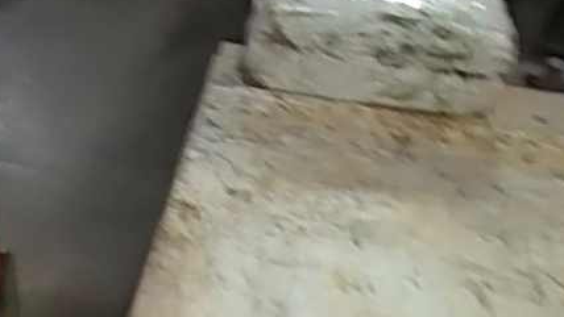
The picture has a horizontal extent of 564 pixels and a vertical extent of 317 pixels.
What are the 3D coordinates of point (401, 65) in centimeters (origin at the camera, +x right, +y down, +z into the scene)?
(11.7, -9.2, 79.0)

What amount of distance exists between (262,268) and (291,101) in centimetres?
25.6

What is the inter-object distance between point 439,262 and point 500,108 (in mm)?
250

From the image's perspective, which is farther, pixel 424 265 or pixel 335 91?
pixel 335 91

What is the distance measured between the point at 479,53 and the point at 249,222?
0.288m

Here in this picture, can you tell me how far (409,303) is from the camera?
1.896 ft

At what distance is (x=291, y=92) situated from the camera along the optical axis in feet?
2.651

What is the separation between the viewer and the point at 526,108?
826 millimetres

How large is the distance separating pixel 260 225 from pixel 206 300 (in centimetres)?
9.7

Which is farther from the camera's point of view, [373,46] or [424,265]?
[373,46]

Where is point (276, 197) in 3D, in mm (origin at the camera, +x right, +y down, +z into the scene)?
(-5, 33, 663)

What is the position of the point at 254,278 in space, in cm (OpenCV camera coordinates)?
(-2.0, 8.6, 57.9)

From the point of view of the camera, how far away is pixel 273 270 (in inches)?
23.19

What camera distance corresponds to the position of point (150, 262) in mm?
584

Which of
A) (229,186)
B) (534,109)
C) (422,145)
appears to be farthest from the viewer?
(534,109)

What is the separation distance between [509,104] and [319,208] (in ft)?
0.861

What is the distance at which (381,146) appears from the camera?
0.749m

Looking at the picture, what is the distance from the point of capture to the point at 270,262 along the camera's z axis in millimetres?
597

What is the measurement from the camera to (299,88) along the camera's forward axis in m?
0.808

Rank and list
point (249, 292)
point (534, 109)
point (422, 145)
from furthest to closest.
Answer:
point (534, 109) → point (422, 145) → point (249, 292)

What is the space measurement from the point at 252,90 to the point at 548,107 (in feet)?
1.044

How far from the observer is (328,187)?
68.0cm

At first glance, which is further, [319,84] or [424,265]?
[319,84]
